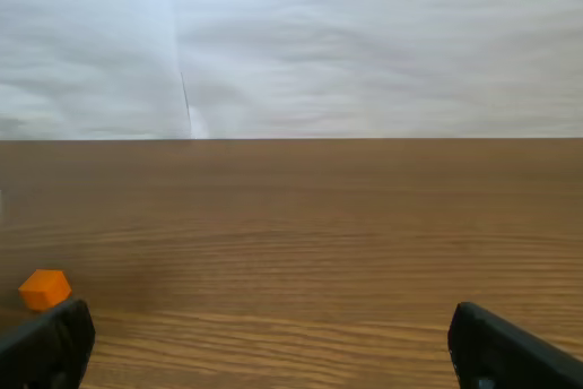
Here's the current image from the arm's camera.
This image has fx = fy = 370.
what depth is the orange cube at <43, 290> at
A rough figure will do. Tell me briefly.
324 millimetres.

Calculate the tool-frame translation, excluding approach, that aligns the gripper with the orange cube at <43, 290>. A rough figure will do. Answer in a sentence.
You'd move 203 millimetres left and 144 millimetres down.

